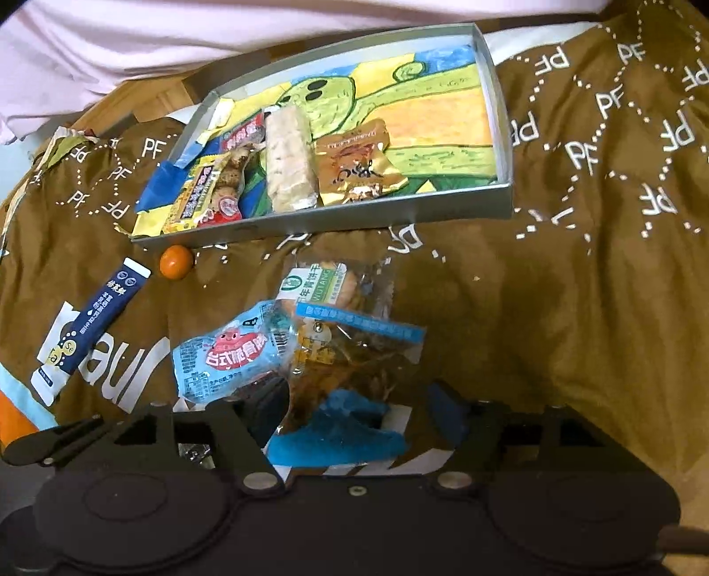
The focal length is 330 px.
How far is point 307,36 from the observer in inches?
12.02

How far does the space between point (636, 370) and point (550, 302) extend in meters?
0.055

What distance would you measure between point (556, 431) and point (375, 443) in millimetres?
88

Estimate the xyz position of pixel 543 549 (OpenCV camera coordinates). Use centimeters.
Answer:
(2.8, 3.6, 3.3)

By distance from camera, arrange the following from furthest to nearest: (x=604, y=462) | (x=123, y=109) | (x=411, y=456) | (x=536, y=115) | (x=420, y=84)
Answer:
(x=123, y=109), (x=420, y=84), (x=536, y=115), (x=411, y=456), (x=604, y=462)

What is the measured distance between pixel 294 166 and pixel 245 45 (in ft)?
0.857

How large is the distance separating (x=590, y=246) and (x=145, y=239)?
364 mm

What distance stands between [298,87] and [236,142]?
0.364 ft

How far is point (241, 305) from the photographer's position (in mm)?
237

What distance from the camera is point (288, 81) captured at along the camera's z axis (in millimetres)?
345

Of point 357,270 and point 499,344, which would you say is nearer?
point 499,344

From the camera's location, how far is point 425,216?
0.191 m

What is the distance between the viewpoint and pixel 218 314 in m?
0.238

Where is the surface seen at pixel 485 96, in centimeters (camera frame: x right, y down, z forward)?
(11.0, -18.1, 22.9)

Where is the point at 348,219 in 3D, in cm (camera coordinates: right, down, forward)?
(-0.6, -5.7, 21.4)

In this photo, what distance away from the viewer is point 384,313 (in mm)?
190

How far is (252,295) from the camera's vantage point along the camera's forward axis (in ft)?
0.769

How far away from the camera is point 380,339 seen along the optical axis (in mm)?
171

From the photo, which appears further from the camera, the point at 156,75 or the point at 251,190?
the point at 156,75

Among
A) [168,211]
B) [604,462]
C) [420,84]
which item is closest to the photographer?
[604,462]

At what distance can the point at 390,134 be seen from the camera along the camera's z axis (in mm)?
249

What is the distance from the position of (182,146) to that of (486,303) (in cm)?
39.0

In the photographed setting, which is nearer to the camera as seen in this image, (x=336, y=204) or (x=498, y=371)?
(x=498, y=371)
